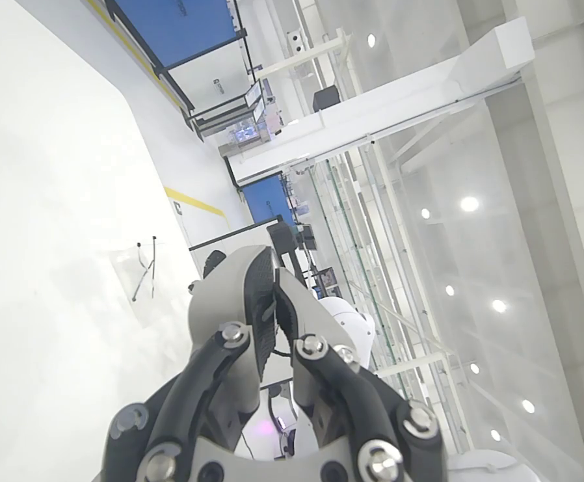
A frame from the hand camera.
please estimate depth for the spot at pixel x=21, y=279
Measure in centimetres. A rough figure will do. 25 centimetres
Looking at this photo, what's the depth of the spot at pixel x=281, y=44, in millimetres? 4420 millimetres
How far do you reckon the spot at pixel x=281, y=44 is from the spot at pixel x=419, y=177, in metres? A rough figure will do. 2.76 metres
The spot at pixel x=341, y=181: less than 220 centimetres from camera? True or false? False
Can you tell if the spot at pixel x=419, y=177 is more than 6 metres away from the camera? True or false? False
